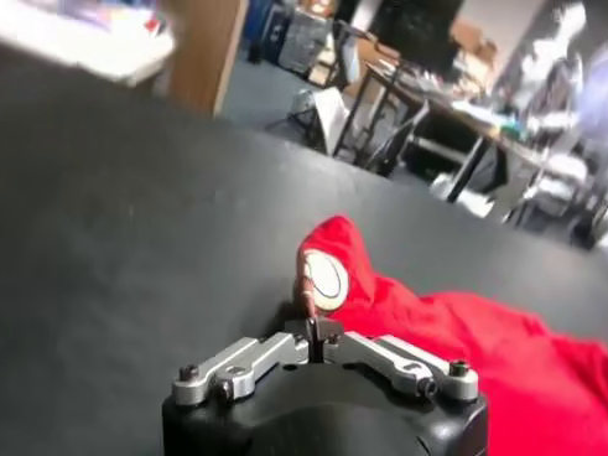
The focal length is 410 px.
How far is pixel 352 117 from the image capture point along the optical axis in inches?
124.98

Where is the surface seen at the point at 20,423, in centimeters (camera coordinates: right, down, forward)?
(-11.0, 7.6, 15.4)

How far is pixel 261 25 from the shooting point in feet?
20.507

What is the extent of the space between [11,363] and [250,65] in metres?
5.429

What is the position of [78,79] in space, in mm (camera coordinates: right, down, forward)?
(-269, -176, 477)

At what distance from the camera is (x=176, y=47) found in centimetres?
93.8

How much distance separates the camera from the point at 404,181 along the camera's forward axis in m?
3.461

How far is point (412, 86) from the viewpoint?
253.8 cm

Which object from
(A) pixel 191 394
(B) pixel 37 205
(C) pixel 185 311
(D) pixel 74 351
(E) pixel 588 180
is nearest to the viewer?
(A) pixel 191 394

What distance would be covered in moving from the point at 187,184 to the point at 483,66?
21.424ft

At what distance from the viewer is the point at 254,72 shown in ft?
16.020

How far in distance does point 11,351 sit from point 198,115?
0.405 metres

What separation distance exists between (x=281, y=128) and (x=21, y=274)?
10.765ft

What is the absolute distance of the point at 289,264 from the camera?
324mm

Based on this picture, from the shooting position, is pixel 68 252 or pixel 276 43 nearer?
pixel 68 252

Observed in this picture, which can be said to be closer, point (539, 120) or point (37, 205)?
point (37, 205)

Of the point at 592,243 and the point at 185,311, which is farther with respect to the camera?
the point at 592,243

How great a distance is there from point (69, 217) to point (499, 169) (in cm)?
308.4

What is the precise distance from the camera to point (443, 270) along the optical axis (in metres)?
0.427

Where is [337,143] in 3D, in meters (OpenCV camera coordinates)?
(0.268, -0.683, 3.302)

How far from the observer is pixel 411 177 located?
3644 mm

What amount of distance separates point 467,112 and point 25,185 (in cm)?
194.3

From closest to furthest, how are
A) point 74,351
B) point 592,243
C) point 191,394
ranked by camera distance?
point 191,394 < point 74,351 < point 592,243
